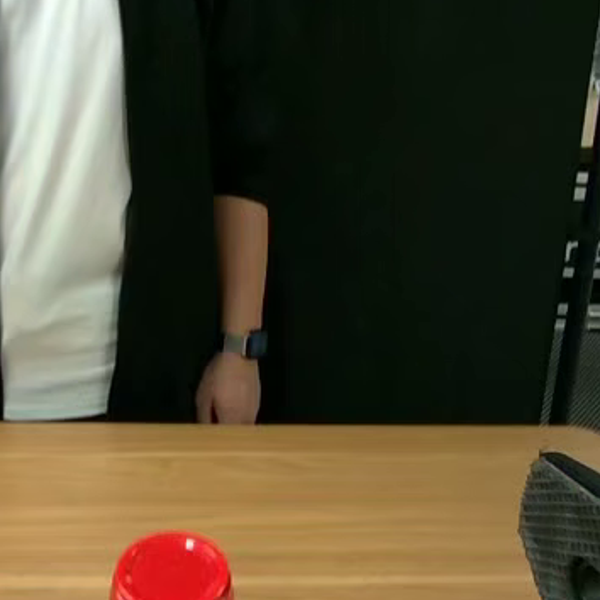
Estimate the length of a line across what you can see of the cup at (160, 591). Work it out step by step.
Physical size ≈ 6.2 cm
Endpoints: (112, 591), (231, 591)
Apparent size = 231 − 112 = 119 px
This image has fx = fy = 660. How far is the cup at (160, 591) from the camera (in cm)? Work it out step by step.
Distance = focal length × physical size / apparent size = 660 × 6.2 / 119 = 34.4 cm
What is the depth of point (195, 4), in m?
0.723
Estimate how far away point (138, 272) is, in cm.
74.7
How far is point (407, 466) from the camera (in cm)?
65.1
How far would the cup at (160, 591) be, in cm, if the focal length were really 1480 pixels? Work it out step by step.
Distance = focal length × physical size / apparent size = 1480 × 6.2 / 119 = 77.1 cm
